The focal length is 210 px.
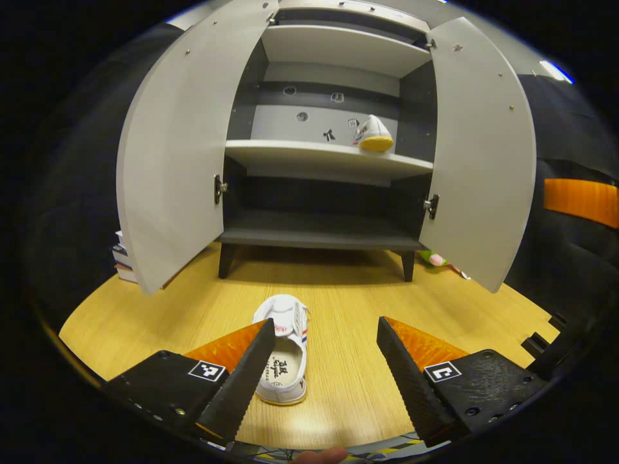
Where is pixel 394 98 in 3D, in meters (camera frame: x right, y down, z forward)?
(0.276, -0.527, 0.525)

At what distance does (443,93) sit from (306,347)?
646 mm

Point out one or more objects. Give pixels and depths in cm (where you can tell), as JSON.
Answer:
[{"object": "yellow sole", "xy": [376, 145], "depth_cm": 32.8}, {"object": "wooden floor", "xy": [347, 303], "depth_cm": 39.3}, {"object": "white shoe", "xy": [284, 351]}]

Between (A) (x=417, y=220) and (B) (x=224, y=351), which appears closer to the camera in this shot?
(B) (x=224, y=351)

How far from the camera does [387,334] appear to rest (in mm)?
119

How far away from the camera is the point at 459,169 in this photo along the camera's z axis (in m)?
0.293

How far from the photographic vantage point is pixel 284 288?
0.439 meters

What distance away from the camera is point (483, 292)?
0.386m

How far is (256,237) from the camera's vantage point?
0.402m

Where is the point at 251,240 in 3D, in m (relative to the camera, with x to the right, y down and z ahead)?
(-0.115, 0.019, 0.394)

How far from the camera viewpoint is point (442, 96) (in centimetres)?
29.9

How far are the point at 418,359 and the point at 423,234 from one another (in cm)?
39.5

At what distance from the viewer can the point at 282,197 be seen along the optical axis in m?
0.637

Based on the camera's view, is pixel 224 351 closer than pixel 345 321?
Yes

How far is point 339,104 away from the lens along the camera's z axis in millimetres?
537

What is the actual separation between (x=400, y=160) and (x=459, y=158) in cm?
12.1

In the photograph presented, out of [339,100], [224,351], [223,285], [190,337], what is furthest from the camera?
[339,100]

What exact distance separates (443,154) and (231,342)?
1.573 ft
